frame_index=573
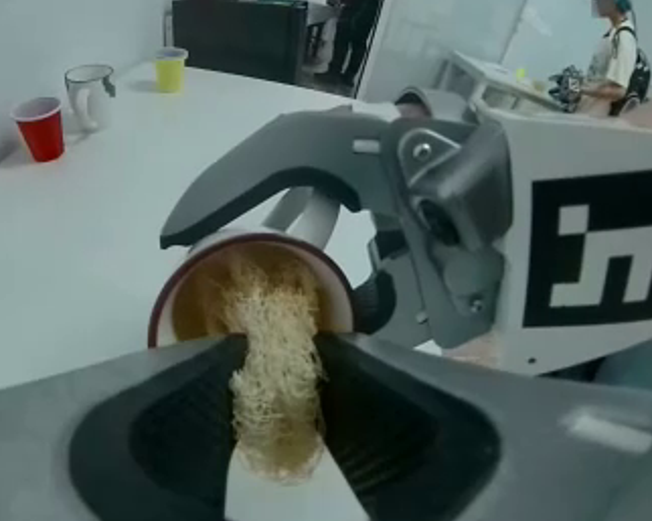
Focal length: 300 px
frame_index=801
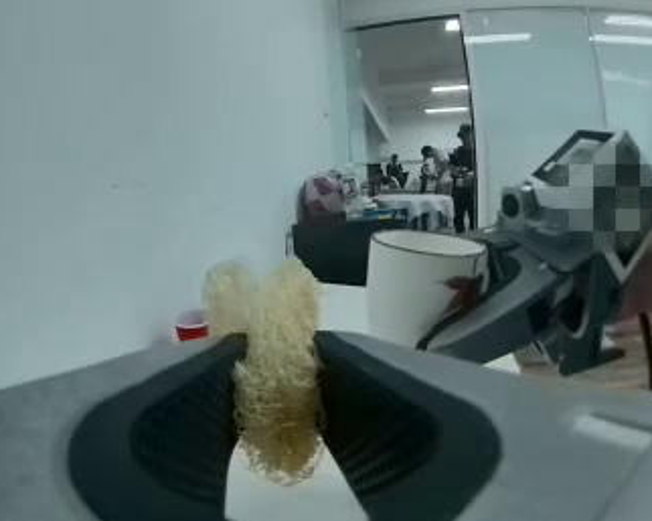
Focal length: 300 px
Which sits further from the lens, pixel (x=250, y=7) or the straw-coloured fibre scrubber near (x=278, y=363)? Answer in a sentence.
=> Of the pair the straw-coloured fibre scrubber near (x=278, y=363) and pixel (x=250, y=7), the one farther out is pixel (x=250, y=7).
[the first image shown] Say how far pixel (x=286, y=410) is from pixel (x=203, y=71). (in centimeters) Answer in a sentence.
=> Measured point to point, pixel (x=286, y=410) and pixel (x=203, y=71) are 76.9 cm apart.
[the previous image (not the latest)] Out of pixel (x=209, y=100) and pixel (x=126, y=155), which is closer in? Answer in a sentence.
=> Comparing pixel (x=209, y=100) and pixel (x=126, y=155), the smaller distance from the camera belongs to pixel (x=126, y=155).
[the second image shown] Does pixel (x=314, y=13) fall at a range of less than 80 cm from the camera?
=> No
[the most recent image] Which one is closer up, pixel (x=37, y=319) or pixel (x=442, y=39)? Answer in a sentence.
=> Weighing pixel (x=37, y=319) against pixel (x=442, y=39) for camera distance, the nearer is pixel (x=37, y=319).
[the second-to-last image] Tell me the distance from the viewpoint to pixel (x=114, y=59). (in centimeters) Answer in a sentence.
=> Relative to the camera, pixel (x=114, y=59) sits at a depth of 47.8 cm.
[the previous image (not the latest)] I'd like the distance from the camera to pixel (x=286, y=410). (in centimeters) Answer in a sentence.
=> The z-distance from the camera to pixel (x=286, y=410) is 9.9 cm.
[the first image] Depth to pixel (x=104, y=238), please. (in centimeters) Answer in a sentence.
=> The camera's distance to pixel (x=104, y=238) comes out to 28.4 cm.
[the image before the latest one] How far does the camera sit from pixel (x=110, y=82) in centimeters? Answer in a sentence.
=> The picture puts pixel (x=110, y=82) at a depth of 33.8 cm.
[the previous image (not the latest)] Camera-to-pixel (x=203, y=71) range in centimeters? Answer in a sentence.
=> Relative to the camera, pixel (x=203, y=71) sits at a depth of 61.0 cm.
